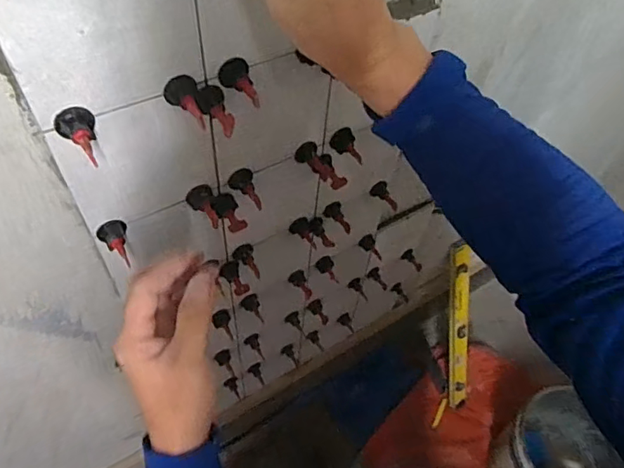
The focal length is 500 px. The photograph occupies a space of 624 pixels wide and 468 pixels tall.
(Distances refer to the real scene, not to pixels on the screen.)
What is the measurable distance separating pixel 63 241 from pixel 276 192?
0.909 feet

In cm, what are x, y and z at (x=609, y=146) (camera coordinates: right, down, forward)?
(108.5, -31.8, 181.5)

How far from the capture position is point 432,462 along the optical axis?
62.75 inches

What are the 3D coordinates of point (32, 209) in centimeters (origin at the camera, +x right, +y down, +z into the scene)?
(-28.1, -2.4, 49.9)

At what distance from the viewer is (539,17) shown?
2.559ft

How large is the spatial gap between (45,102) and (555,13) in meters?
0.76

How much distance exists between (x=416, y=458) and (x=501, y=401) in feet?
1.08

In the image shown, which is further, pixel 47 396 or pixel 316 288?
pixel 316 288

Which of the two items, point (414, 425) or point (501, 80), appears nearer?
point (501, 80)

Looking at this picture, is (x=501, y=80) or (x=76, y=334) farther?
(x=501, y=80)

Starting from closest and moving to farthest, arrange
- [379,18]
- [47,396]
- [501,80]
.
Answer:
1. [379,18]
2. [47,396]
3. [501,80]

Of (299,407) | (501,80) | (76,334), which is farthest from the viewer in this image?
(299,407)

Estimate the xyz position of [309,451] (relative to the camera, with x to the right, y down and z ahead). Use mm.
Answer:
(-7, 668, 1527)

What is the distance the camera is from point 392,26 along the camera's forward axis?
0.33m

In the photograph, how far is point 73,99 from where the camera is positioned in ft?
1.34

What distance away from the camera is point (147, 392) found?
14.21 inches

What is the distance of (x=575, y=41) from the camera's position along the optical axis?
2.903ft

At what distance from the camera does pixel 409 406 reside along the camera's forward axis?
5.396 ft

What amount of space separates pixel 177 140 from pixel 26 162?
13.9cm

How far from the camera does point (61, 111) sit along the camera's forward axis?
412mm

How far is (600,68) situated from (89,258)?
1.75 metres

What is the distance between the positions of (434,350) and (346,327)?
0.66 meters

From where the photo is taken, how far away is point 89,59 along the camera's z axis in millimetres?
393
